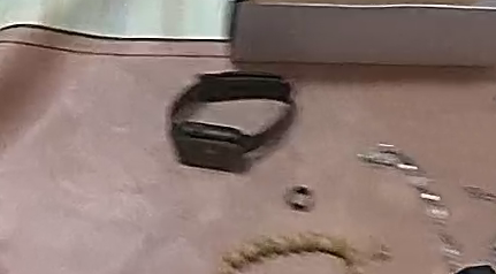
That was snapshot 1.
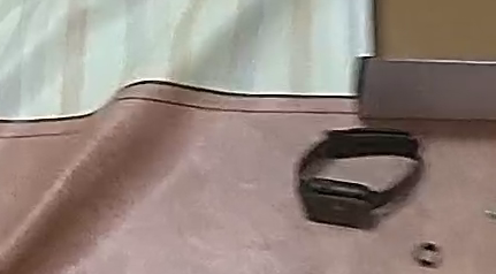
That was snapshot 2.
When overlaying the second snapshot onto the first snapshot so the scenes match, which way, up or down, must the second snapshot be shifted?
Up
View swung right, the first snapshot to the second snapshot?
No
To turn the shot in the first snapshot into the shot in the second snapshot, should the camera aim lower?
No
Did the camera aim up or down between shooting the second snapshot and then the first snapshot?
Down
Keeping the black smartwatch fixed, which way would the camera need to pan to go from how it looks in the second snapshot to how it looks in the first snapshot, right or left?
Right
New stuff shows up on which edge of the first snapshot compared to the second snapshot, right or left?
Right
